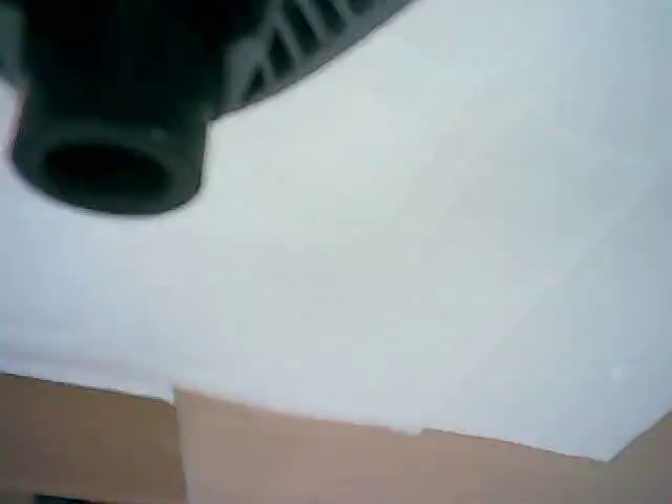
Query: Please report the distance between the lens and pixel (665, 464). (in metres) Round it.
Result: Roughly 0.19 m from the viewpoint.
Query: From this vantage point, how far off is pixel (570, 440), in metres? Round it.
Result: That's 0.20 m.
Query: What's the z-distance of pixel (631, 436) from the camera, in metres? Round it.
Result: Estimated at 0.20 m.
Query: Camera distance of pixel (574, 429), in metres? Round it.
Result: It's about 0.20 m away.
Query: Tell me how far it is between pixel (665, 464) and pixel (570, 440). (in metres) Round it.
Result: Roughly 0.04 m.
